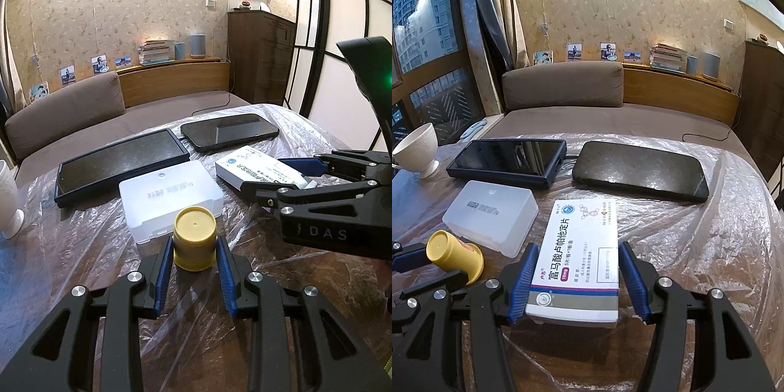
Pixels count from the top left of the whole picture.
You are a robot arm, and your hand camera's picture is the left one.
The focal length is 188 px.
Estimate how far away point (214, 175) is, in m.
0.188
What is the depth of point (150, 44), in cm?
101.0
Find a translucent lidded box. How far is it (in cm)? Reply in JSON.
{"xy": [169, 200], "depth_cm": 13.6}
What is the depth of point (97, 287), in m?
0.112
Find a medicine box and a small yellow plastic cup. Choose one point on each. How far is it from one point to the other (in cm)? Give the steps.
Medicine box: pixel (251, 168), depth ≈ 16.9 cm
Small yellow plastic cup: pixel (195, 243), depth ≈ 10.0 cm
Offset across the image ≈ 7.6 cm
Depth offset = 16.9 − 10.0 = 6.9 cm
Total distance = √(offset across the image² + depth offset²) = √(7.6² + 6.9²) = 10.3 cm
